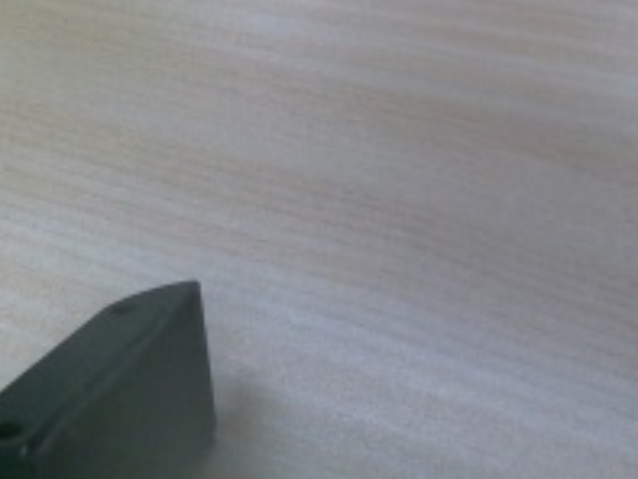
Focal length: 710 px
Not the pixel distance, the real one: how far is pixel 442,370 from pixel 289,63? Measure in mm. 68
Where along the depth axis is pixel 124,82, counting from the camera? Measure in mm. 141
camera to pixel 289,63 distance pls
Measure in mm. 138
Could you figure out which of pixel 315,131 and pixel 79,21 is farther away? pixel 79,21
